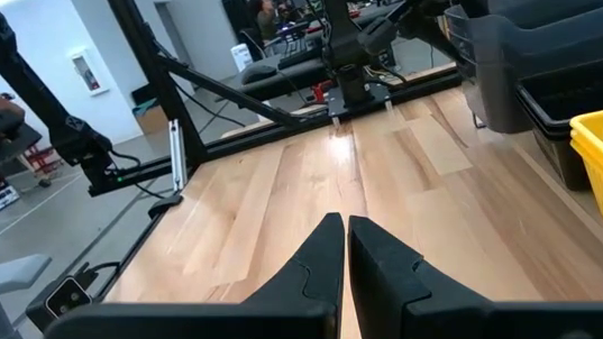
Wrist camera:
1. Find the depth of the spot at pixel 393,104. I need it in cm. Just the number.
72.0
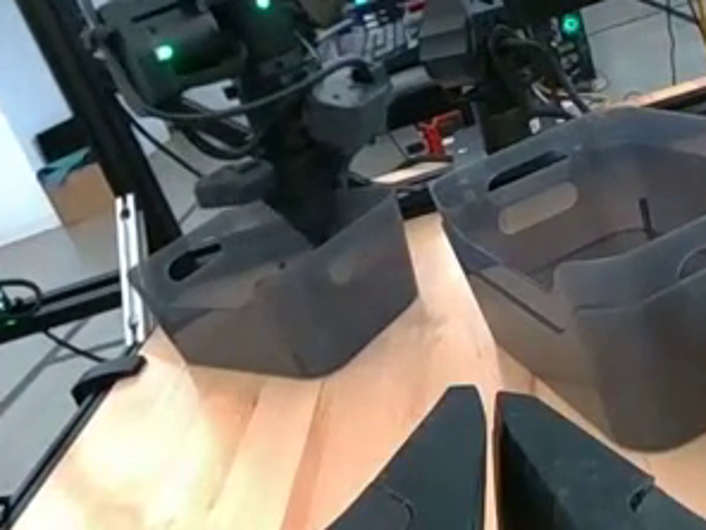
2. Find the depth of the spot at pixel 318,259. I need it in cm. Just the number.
50.4
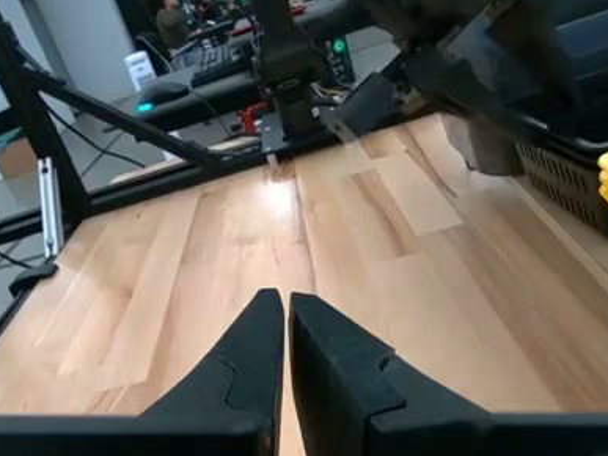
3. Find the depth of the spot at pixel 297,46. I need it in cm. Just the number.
65.7
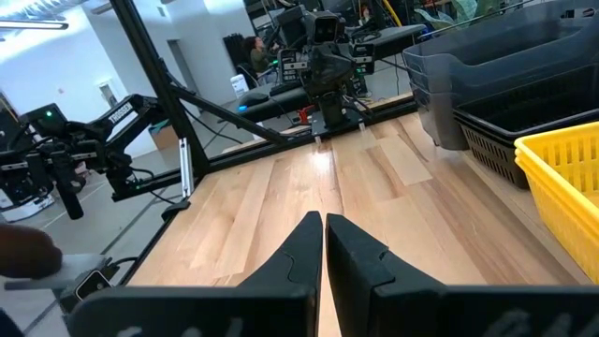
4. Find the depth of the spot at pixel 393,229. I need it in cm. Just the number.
36.2
